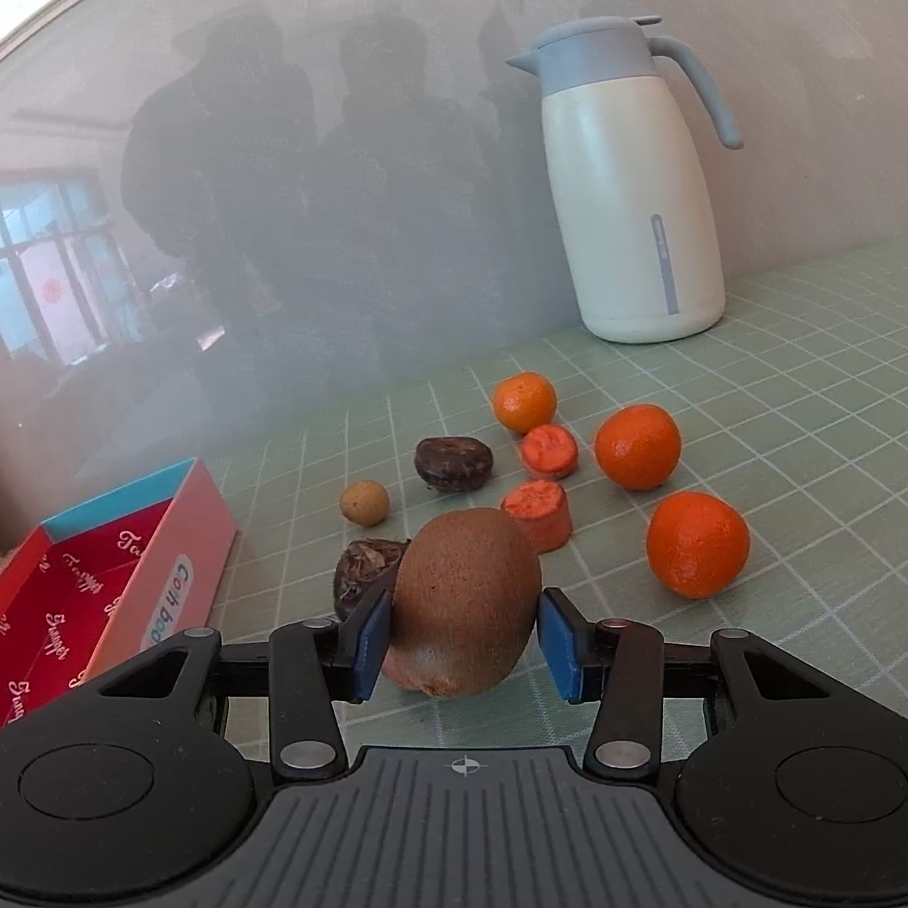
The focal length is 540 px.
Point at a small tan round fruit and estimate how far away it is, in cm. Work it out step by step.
Position in the image: (364, 504)
Edge pixels: (339, 507), (389, 500)
Size in the image = sqrt((389 - 339)^2 + (507 - 500)^2) = 50 px
True size: about 2.9 cm
Depth = focal length * true size / size in the image = 540 * 2.9 / 50 = 31.3 cm
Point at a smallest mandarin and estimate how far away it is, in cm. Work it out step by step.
Position in the image: (524, 401)
Edge pixels: (495, 416), (554, 388)
Size in the image = sqrt((554 - 495)^2 + (416 - 388)^2) = 65 px
True size: about 4.1 cm
Depth = focal length * true size / size in the image = 540 * 4.1 / 65 = 34.1 cm
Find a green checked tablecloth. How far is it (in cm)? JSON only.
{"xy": [826, 419], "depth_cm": 26.0}
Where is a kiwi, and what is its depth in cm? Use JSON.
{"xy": [467, 600], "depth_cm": 13.3}
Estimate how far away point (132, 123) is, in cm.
36.1
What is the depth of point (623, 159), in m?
0.34
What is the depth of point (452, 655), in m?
0.13
